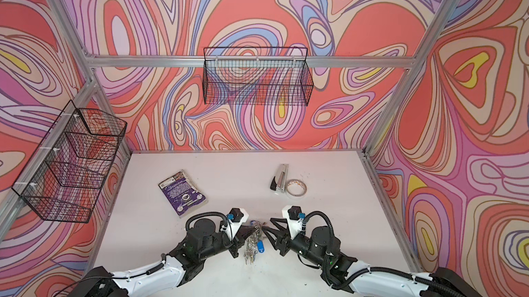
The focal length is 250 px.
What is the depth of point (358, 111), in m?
1.131
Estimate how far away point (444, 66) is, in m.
0.828
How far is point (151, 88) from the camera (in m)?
1.023
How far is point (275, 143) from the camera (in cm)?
125.9
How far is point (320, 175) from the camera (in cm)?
115.3
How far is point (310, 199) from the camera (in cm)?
106.0
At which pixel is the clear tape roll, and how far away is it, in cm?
(295, 187), 109.7 cm
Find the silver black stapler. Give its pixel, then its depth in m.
(278, 183), 1.091 m
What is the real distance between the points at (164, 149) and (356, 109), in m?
0.932
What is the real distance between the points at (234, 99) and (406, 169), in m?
0.759
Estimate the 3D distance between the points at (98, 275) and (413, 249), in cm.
107.1
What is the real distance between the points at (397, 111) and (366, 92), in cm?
16.0
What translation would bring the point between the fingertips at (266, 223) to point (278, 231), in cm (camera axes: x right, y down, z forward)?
2.6, 1.2, -7.2
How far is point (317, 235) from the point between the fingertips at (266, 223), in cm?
19.3
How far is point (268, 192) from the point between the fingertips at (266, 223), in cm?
30.5
